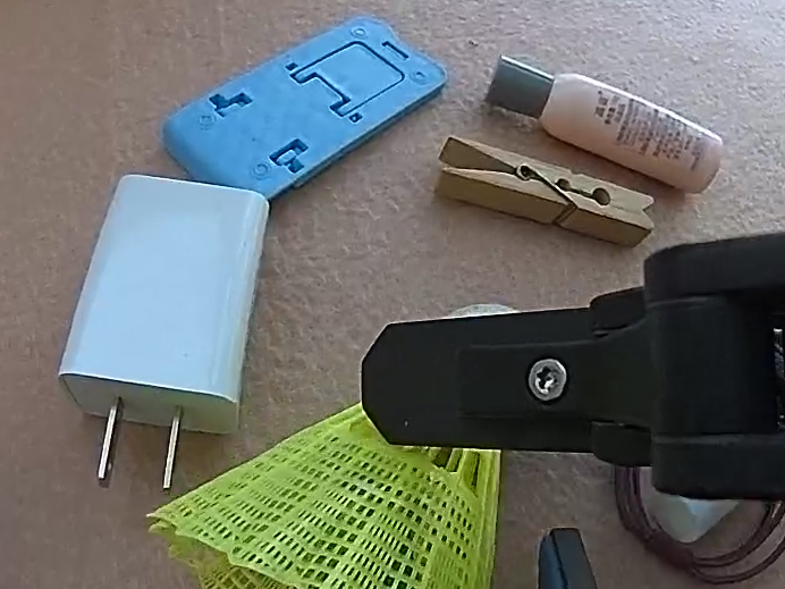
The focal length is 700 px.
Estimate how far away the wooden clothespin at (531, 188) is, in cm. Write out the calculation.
Physical span: about 5.9 cm
Edge pixels: (440, 163), (651, 221)
Apparent span = sqrt((651 - 440)^2 + (221 - 163)^2) = 219 px
Distance = focal length * physical span / apparent span = 700 * 5.9 / 219 = 18.9 cm
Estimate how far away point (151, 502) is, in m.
0.129
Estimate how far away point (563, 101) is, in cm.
18.8
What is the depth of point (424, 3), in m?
0.211
